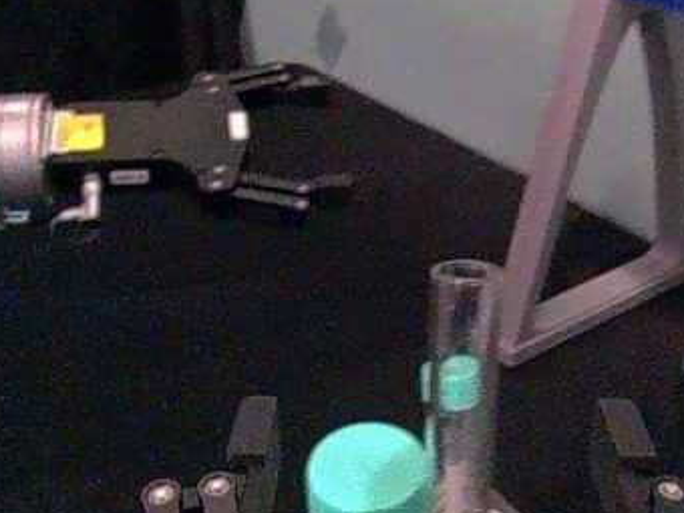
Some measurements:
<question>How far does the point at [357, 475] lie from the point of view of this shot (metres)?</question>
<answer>About 0.226 metres.</answer>
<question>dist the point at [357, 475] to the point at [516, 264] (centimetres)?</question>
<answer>Best guess: 22.9 centimetres.</answer>
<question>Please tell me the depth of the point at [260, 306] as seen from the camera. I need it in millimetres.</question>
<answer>Roughly 504 millimetres from the viewpoint.</answer>
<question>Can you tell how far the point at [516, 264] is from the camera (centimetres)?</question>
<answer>The camera is 42.9 centimetres from the point at [516, 264].</answer>
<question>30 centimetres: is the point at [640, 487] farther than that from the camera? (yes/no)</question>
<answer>No.</answer>
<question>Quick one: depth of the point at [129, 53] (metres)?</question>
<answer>1.009 metres or so.</answer>
